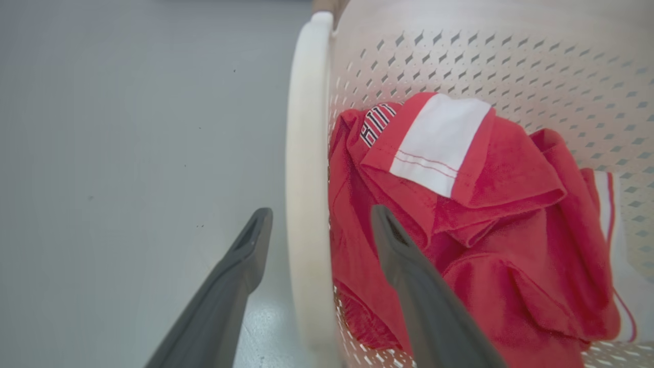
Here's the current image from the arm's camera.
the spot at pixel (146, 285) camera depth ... 22.1 centimetres.
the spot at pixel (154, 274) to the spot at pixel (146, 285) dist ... 1.2 centimetres.
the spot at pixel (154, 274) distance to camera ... 22.3 centimetres.
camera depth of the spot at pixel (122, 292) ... 21.6 centimetres.
